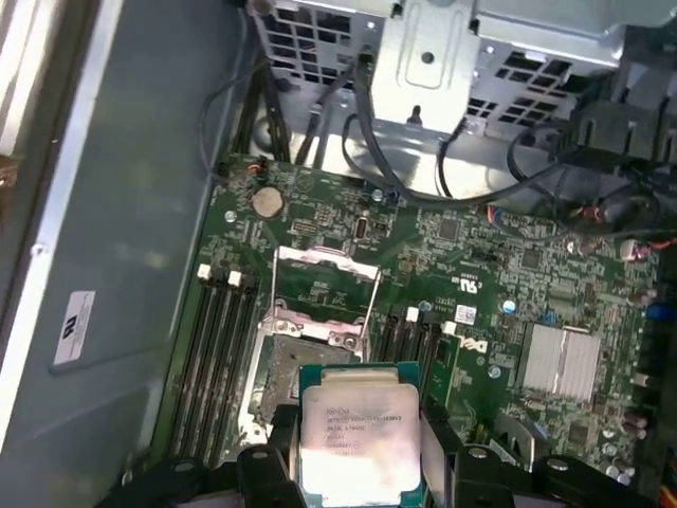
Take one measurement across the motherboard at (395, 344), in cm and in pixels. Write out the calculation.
True size ≈ 30.2 cm
Endpoints: (184, 304), (634, 389)
Size in pixels = √((634 − 184)² + (389 − 304)²) = 458 px
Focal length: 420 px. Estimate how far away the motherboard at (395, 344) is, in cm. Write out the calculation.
Depth = focal length × true size / size in pixels = 420 × 30.2 / 458 = 27.7 cm
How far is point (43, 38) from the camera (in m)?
0.135
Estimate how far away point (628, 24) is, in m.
0.199
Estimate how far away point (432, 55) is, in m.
0.207
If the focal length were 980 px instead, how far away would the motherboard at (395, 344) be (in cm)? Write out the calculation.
Depth = focal length × true size / size in pixels = 980 × 30.2 / 458 = 64.6 cm
